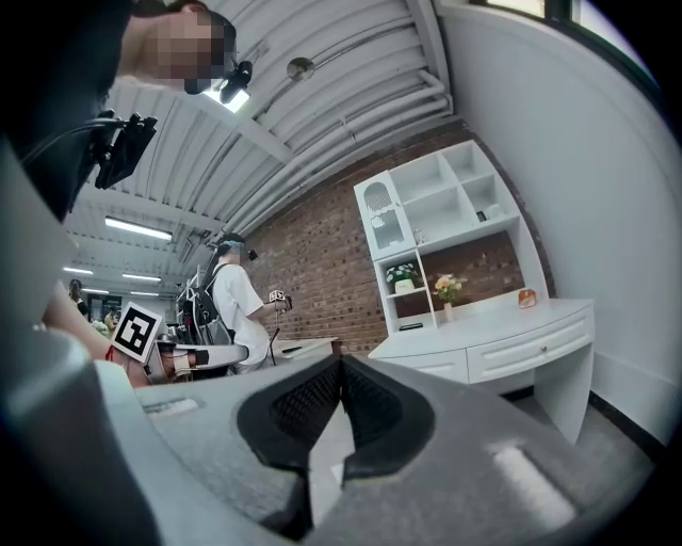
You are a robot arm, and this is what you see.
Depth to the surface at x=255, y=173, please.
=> Along the camera's viewing axis, the surface at x=255, y=173 is 182.9 centimeters out.
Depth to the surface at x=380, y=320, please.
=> Along the camera's viewing axis, the surface at x=380, y=320 is 130.2 centimeters out.
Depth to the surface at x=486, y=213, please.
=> Along the camera's viewing axis, the surface at x=486, y=213 is 86.2 centimeters out.
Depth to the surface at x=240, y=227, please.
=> Along the camera's viewing axis, the surface at x=240, y=227 is 226.9 centimeters out.
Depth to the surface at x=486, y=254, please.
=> Along the camera's viewing axis, the surface at x=486, y=254 is 94.9 centimeters out.
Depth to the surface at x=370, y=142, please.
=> Along the camera's viewing axis, the surface at x=370, y=142 is 139.0 centimeters out.
